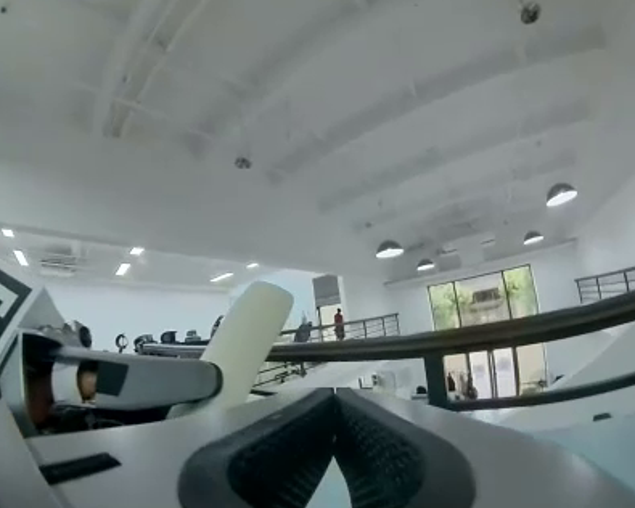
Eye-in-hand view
Q: Would you say the point at [140, 179] or the point at [380, 137] is farther from the camera?
A: the point at [140, 179]
B: the point at [380, 137]
A: B
Q: Let me know the depth of the point at [148, 201].
A: 10.4 feet
B: 2.6 feet
C: 5.2 feet
D: 21.0 feet
A: A
Q: In this picture, how far from the camera is the point at [428, 92]?
A: 9.3 feet
B: 4.5 feet
C: 2.2 feet
A: A
Q: Could you estimate how far the point at [169, 132] is from the camera?
A: 18.0 feet
B: 2.7 feet
C: 5.0 feet
D: 9.5 feet
A: D
Q: Report the depth value at the point at [521, 97].
A: 4.9 feet
B: 8.4 feet
A: B
Q: Camera distance of the point at [127, 167]?
A: 14.3 feet
B: 21.5 feet
C: 6.3 feet
D: 9.4 feet
A: D
